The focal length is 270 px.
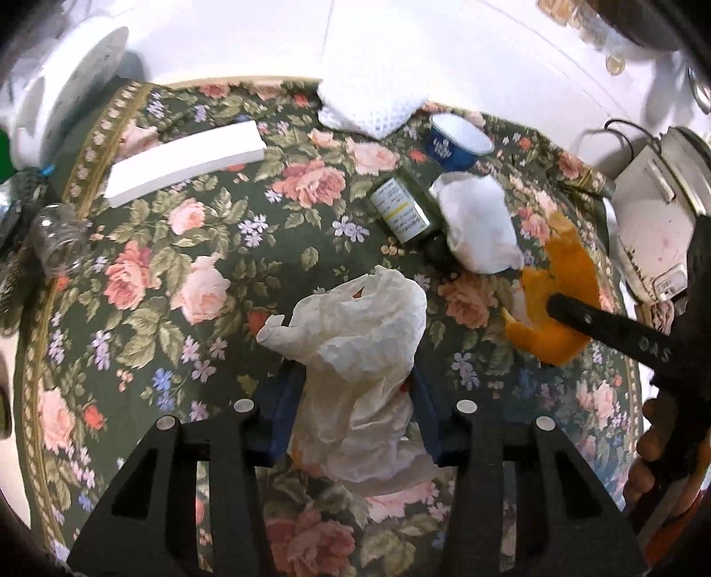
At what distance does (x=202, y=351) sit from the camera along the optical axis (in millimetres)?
142

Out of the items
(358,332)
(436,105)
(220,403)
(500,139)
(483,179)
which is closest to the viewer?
(358,332)

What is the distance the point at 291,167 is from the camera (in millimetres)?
216

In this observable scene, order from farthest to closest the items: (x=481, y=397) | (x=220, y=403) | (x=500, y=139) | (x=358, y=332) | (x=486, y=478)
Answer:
(x=500, y=139), (x=481, y=397), (x=220, y=403), (x=358, y=332), (x=486, y=478)

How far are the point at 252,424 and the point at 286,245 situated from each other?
0.443ft

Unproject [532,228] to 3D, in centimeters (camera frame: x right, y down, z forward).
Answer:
(19.9, -6.5, 25.7)

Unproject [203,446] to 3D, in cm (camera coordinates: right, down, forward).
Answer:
(-4.3, 4.6, 5.9)

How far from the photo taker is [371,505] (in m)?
0.12

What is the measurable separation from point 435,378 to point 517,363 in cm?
14.4

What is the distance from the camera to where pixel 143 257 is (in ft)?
0.51

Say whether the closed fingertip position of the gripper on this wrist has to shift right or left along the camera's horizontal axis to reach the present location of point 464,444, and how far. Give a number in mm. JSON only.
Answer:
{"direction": "right", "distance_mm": 29}

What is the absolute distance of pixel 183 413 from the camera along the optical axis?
0.405ft

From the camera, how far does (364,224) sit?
20.5 cm

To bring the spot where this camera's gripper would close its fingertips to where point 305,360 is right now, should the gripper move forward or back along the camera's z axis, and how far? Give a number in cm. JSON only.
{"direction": "back", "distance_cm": 3.2}

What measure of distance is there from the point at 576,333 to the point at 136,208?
33.8 centimetres

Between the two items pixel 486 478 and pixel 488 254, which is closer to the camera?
pixel 486 478

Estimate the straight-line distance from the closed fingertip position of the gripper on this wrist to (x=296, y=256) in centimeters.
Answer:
8.4

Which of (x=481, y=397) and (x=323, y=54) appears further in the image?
(x=323, y=54)

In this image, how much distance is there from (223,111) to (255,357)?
10.46 inches

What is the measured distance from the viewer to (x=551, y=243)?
151 millimetres

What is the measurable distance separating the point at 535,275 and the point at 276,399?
18.8 cm

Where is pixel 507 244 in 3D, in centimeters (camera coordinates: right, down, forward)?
(12.3, -3.4, 19.5)

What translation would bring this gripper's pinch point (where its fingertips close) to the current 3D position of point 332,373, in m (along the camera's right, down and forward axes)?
(-0.008, -0.003, -0.033)

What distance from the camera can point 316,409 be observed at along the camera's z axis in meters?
0.10

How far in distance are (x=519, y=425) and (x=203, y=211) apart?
8.84 inches

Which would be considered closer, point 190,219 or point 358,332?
point 358,332

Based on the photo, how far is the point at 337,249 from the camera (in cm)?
19.0
